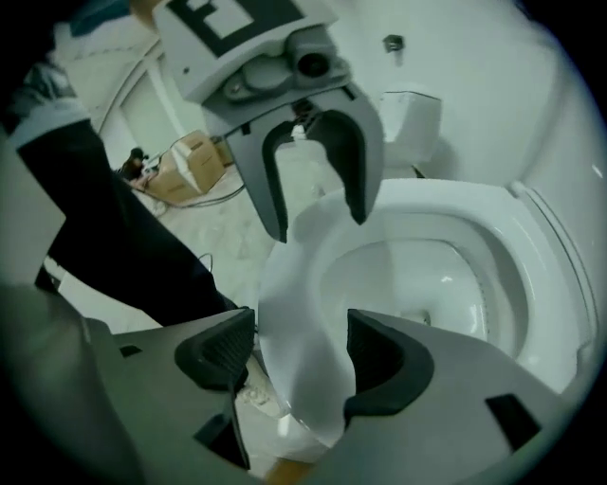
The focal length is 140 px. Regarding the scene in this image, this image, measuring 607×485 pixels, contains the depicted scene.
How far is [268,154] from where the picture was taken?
107 millimetres

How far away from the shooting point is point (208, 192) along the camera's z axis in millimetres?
1324

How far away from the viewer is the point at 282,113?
9.3 cm

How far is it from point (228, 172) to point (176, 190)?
0.627 meters

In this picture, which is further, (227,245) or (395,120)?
(227,245)

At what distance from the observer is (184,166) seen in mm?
1037

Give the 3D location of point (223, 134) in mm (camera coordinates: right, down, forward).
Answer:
(-63, -87, 94)

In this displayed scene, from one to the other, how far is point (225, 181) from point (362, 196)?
5.453 ft

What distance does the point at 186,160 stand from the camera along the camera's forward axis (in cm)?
101.7

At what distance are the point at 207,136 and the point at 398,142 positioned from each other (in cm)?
183.9

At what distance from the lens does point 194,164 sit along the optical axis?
111.8 cm

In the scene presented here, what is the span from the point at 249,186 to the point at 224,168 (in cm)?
210.2

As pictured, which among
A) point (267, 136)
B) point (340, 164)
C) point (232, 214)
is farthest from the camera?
point (232, 214)

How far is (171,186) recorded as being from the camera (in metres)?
1.173

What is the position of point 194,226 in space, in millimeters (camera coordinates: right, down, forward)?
(-849, -111, 1001)

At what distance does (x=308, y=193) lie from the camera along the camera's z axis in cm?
94.0

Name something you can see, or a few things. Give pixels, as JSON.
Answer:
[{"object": "toilet", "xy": [455, 223]}]

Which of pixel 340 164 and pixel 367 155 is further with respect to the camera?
pixel 340 164
